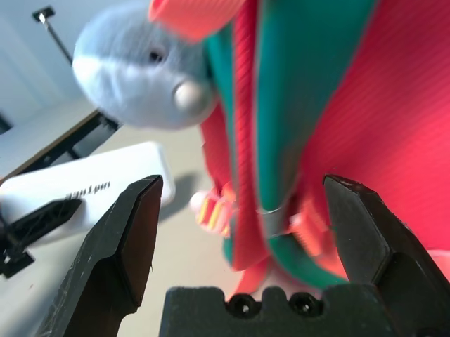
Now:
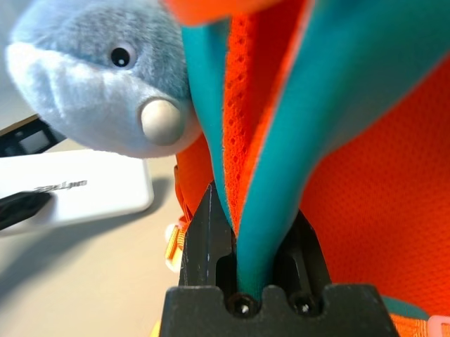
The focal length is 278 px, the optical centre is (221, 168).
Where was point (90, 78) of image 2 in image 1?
[139, 74]
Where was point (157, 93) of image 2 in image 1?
[185, 76]
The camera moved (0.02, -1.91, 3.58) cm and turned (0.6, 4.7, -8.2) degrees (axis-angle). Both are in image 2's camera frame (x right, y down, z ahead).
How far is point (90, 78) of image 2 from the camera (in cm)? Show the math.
In image 1: (139, 74)
Lens distortion: small
Corrected for the turn = (139, 74) rotated by (-0.6, -4.7, 8.2) degrees = (129, 62)
Disparity in x = 129 − 90 = 39 px
Pixels from centre = 129 − 221 = -92 px
Depth = (focal length × move right − pixels from centre × move ahead) / disparity = (278 × 0.02 − (-92) × 3.58) / 39 = (5.56 − (-329.36)) / 39 = 334.92 / 39 = 8.6 cm
